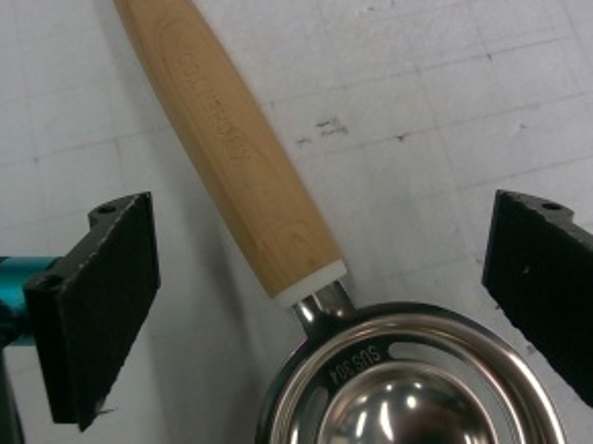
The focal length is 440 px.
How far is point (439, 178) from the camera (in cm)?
13.1
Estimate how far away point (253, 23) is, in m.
0.141
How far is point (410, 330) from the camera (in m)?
0.109
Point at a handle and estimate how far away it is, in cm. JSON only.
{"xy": [251, 182], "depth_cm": 11.0}
